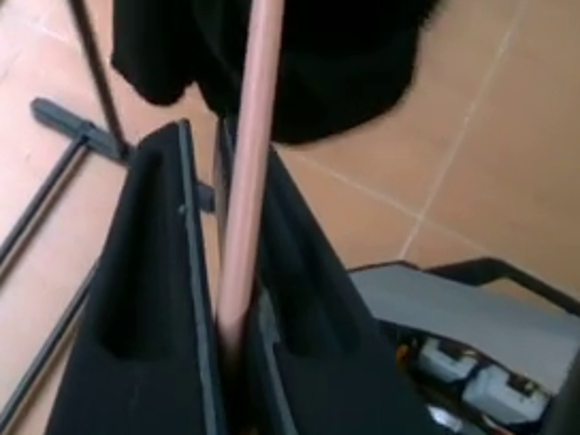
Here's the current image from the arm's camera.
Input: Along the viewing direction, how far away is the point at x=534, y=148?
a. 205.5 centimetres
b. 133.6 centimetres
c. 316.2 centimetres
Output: b
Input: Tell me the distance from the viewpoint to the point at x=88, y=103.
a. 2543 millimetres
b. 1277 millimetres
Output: b
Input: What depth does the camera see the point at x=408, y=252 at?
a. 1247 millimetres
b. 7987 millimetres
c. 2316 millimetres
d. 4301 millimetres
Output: a
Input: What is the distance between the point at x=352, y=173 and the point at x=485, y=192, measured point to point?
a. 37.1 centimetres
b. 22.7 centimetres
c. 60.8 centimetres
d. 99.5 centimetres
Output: b
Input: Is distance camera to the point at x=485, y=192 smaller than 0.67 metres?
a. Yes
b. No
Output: b
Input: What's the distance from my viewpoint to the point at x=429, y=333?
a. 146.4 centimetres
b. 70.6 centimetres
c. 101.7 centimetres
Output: c
